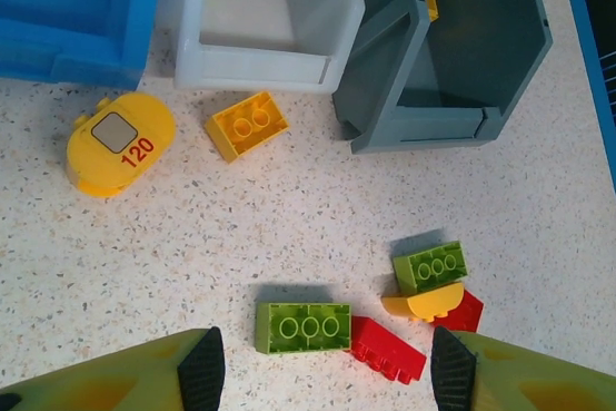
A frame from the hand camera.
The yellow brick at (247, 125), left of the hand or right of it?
left
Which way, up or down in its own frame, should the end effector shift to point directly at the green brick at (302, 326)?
down
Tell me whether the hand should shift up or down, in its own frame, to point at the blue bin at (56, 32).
up
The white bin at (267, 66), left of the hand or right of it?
left
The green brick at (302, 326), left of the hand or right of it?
left
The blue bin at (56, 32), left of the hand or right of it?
left
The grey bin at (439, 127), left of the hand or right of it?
right
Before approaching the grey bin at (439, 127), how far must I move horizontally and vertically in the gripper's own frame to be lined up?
right by 8.8 centimetres, then down by 3.8 centimetres
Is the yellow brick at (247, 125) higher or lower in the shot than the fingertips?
higher
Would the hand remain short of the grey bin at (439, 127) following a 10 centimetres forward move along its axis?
yes
